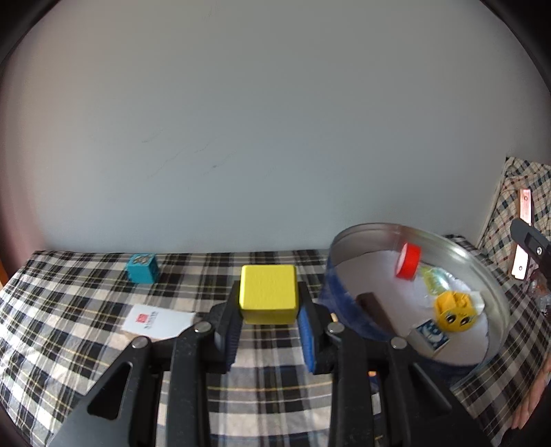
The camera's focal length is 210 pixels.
width of the yellow block @ [268, 294]?
Answer:
0.03 m
How far back from the lens is the yellow block @ [268, 294]?
A: 0.20 m
B: 0.02 m
C: 0.10 m
D: 0.05 m
Answer:
C
For this image, determine the depth of the checked cloth @ [270, 401].
A: 0.29 m
B: 0.03 m
C: 0.06 m
D: 0.13 m
Answer:
D
